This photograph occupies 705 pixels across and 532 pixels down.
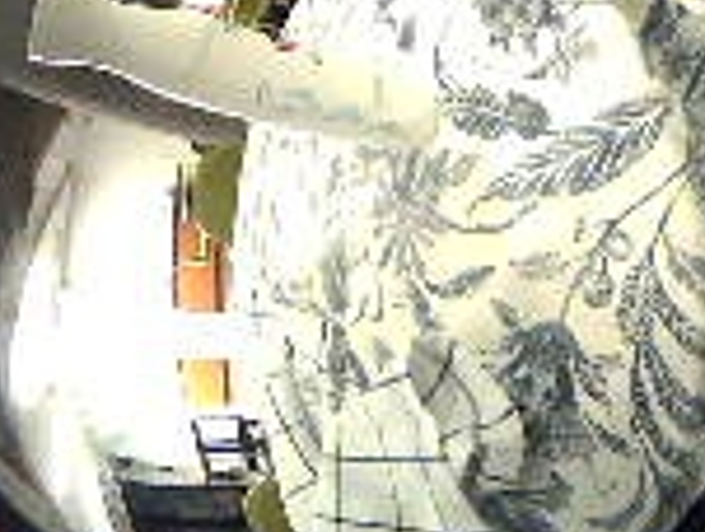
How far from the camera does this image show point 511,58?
16.2 centimetres

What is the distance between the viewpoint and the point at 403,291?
28.1 centimetres

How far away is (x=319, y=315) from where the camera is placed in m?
0.40

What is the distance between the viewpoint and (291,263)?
52.1 cm

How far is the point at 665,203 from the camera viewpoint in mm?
108

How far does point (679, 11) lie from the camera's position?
143mm

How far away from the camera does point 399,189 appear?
0.28 metres

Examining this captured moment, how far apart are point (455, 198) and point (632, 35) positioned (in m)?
0.14

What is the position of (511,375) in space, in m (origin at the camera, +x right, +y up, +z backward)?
(0.080, -0.067, -0.199)

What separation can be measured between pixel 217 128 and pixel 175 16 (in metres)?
1.73

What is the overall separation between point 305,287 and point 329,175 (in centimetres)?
14.8

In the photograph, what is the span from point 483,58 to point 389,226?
0.499 ft

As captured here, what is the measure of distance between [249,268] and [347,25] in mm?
539

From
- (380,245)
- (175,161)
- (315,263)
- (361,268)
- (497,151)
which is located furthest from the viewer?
(175,161)

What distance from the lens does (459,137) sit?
0.21m

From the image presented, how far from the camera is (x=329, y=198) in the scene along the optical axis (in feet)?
1.30

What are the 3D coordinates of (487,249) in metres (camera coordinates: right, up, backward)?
(0.075, 0.006, -0.201)

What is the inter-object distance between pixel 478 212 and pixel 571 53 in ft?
0.35

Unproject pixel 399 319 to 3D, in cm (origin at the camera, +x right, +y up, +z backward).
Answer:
(3.3, -4.1, -29.2)

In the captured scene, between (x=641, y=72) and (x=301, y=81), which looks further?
(x=301, y=81)

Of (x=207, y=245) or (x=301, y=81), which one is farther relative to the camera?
(x=207, y=245)

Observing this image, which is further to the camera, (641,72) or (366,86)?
(366,86)

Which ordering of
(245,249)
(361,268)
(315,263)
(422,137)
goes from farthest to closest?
(245,249), (315,263), (361,268), (422,137)
